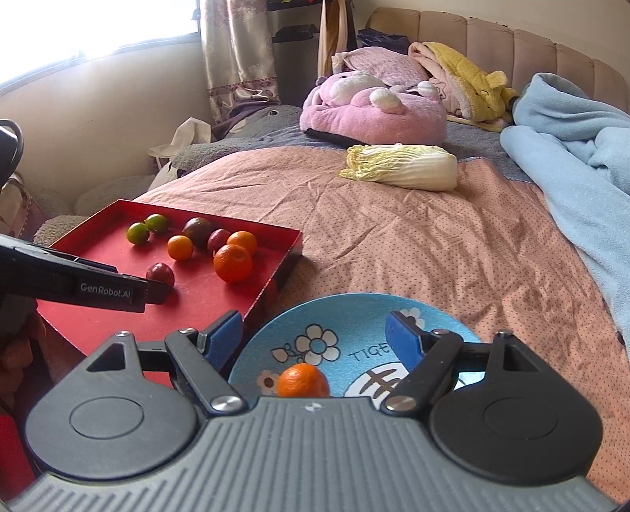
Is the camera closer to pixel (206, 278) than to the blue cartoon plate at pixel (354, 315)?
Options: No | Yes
No
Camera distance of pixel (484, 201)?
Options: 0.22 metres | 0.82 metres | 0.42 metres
0.42 metres
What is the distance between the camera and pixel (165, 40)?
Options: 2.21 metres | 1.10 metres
1.10 metres
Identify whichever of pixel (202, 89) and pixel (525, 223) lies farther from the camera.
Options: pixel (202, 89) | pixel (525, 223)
pixel (202, 89)
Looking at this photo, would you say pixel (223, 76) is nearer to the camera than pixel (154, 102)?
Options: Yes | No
No
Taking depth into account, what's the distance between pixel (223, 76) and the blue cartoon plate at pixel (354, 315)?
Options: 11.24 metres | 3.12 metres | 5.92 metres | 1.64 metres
1.64 metres
